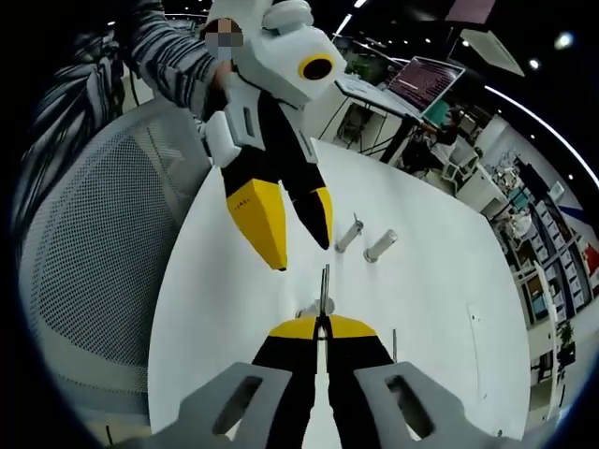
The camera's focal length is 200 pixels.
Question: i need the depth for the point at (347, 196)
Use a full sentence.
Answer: The z-distance from the camera to the point at (347, 196) is 15.5 inches.

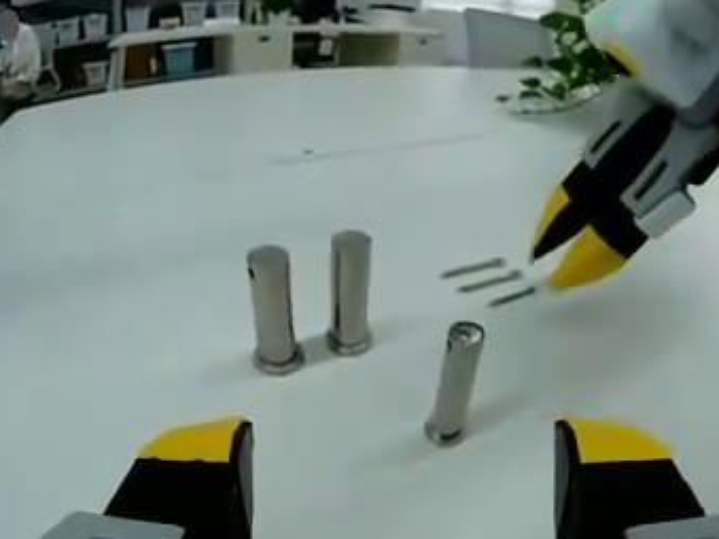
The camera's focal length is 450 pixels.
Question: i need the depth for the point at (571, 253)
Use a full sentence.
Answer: The z-distance from the camera to the point at (571, 253) is 9.4 inches.

